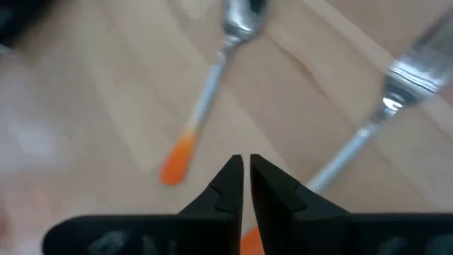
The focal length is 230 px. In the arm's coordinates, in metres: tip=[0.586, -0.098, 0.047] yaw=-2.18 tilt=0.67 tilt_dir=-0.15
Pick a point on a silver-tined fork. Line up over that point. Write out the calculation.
Silver-tined fork: at (420, 71)
Going straight down, the gripper lands at: (261, 169)
Offset right in the image ≈ 0.090 m
Offset up in the image ≈ 0.053 m
Image right, in the arm's axes = (cos(yaw), sin(yaw)) = (cos(-2.18), sin(-2.18)) = (-0.572, -0.820)
Image up, in the arm's axes = (-sin(yaw), cos(yaw)) = (0.820, -0.572)
Move = offset right · image right + offset up · image up = 0.090 · (-0.572, -0.820) + 0.053 · (0.820, -0.572) = (-0.008, -0.104) m
New position = tip + move = (0.586, -0.098) + (-0.008, -0.104) = (0.578, -0.202) m
Length of the move = √((-0.008)² + (-0.104)²) = 0.104 m
Already lined up (within 0.02 m)? 0.104 ≥ 0.02, so no
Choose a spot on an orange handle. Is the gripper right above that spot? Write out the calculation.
Orange handle: at (173, 170)
Going straight down, the gripper lands at: (261, 169)
Offset right in the image ≈ -0.060 m
Offset up in the image ≈ 0.001 m
Image right, in the arm's axes = (cos(yaw), sin(yaw)) = (cos(-2.18), sin(-2.18)) = (-0.572, -0.820)
Image up, in the arm's axes = (-sin(yaw), cos(yaw)) = (0.820, -0.572)
Move = offset right · image right + offset up · image up = -0.060 · (-0.572, -0.820) + 0.001 · (0.820, -0.572) = (0.035, 0.049) m
New position = tip + move = (0.586, -0.098) + (0.035, 0.049) = (0.621, -0.049) m
Length of the move = √(0.035² + 0.049²) = 0.060 m
Lined up (within 0.02 m)? 0.060 ≥ 0.02, so no
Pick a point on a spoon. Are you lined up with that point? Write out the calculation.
Spoon: at (244, 10)
Going straight down, the gripper lands at: (261, 169)
Offset right in the image ≈ -0.006 m
Offset up in the image ≈ 0.109 m
Image right, in the arm's axes = (cos(yaw), sin(yaw)) = (cos(-2.18), sin(-2.18)) = (-0.572, -0.820)
Image up, in the arm's axes = (-sin(yaw), cos(yaw)) = (0.820, -0.572)
Move = offset right · image right + offset up · image up = -0.006 · (-0.572, -0.820) + 0.109 · (0.820, -0.572) = (0.093, -0.057) m
New position = tip + move = (0.586, -0.098) + (0.093, -0.057) = (0.679, -0.155) m
Length of the move = √(0.093² + (-0.057)²) = 0.109 m
Lined up (within 0.02 m)? 0.109 ≥ 0.02, so no
